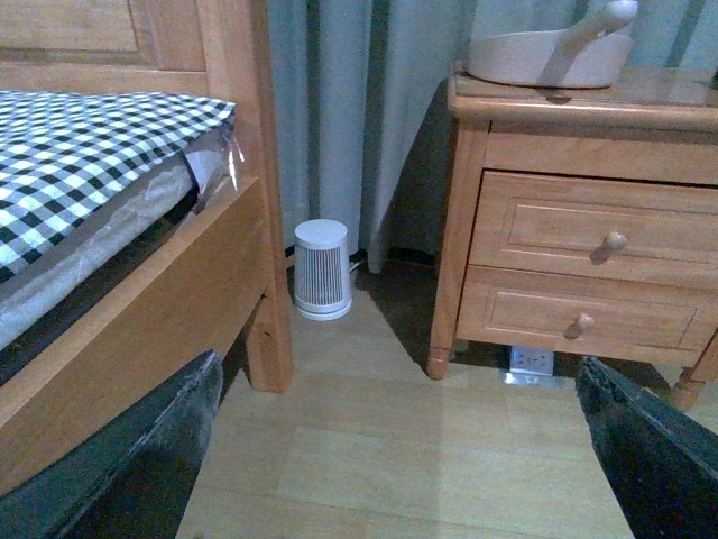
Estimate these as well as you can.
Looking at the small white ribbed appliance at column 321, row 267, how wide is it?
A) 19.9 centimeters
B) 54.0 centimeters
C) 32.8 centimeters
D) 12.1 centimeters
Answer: D)
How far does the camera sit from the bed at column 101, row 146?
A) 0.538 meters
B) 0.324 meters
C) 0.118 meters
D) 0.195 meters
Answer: B)
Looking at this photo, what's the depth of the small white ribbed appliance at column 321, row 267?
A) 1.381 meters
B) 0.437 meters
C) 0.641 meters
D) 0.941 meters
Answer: D)
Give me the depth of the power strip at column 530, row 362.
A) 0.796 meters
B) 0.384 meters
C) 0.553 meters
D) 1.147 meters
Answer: A)
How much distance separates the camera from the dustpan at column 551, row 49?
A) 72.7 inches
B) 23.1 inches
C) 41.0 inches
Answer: B)
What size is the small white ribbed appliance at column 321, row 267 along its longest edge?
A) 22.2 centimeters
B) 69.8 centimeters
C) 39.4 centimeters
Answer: A)
